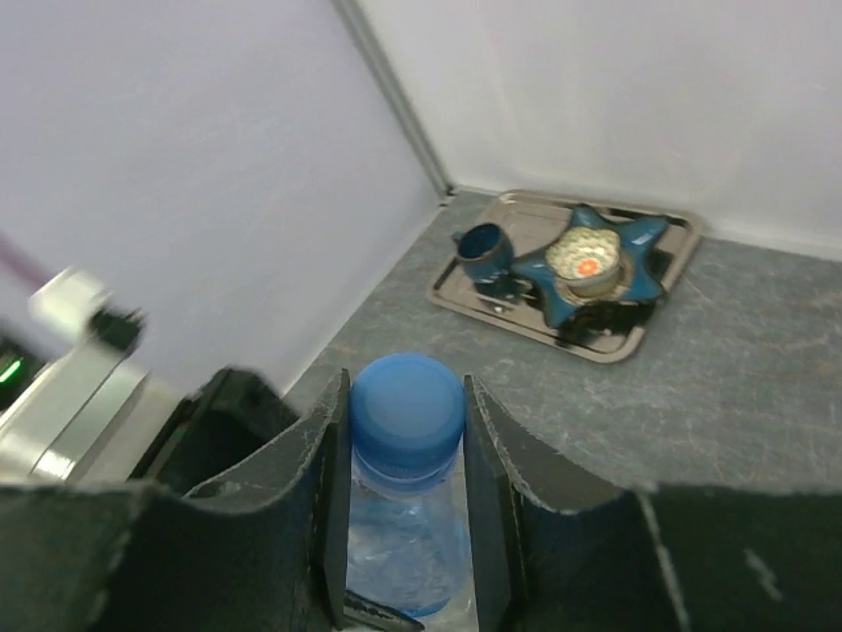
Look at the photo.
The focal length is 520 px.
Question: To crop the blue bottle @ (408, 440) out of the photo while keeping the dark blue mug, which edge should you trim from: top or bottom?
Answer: bottom

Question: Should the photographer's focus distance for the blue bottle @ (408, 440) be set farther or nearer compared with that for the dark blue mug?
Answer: nearer

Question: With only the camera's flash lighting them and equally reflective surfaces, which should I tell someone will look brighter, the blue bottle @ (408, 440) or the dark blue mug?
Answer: the blue bottle

